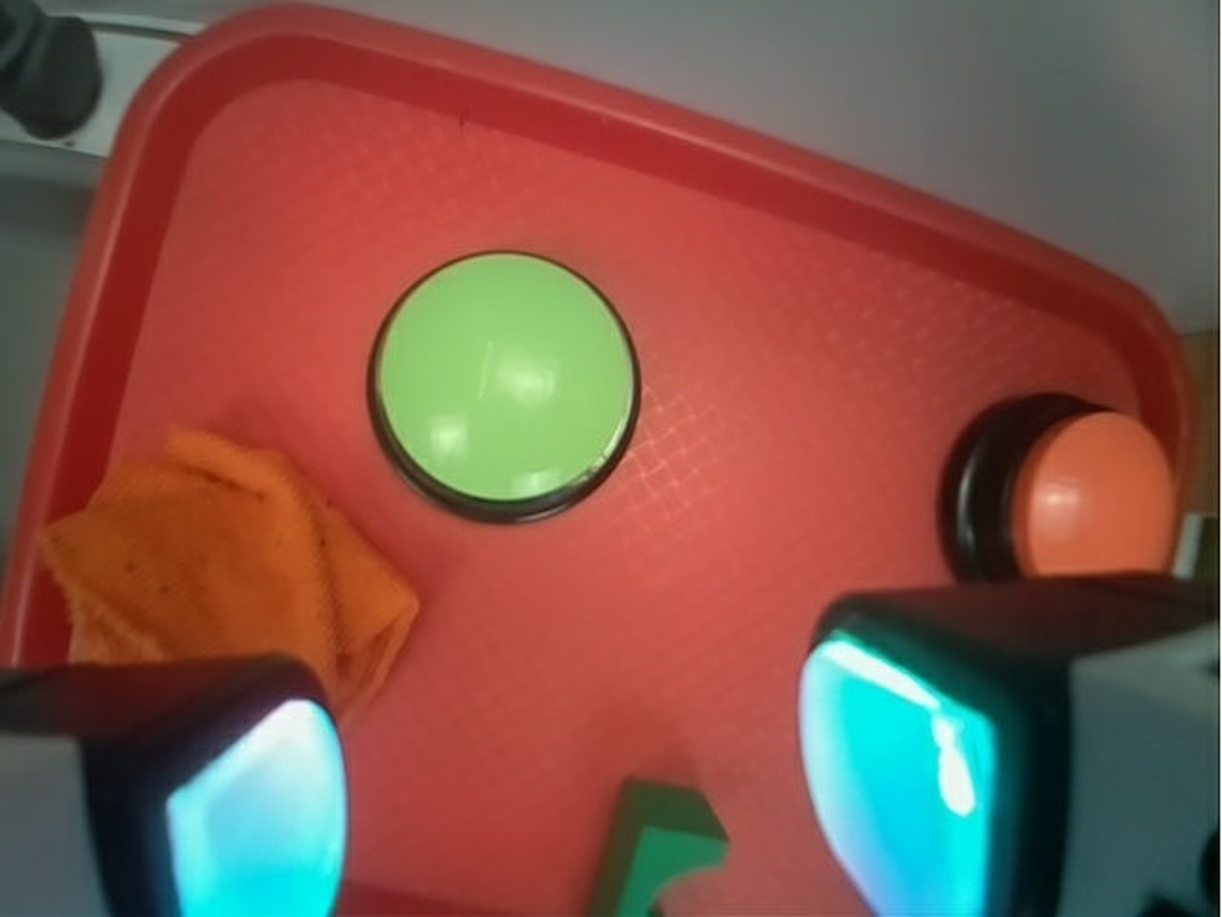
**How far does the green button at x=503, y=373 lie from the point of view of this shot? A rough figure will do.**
The green button at x=503, y=373 sits about 18 cm away.

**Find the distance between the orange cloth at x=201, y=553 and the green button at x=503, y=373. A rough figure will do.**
My estimate is 10 cm.

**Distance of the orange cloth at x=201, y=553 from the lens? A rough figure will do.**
Roughly 17 cm from the viewpoint.

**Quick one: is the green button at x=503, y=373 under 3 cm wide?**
No

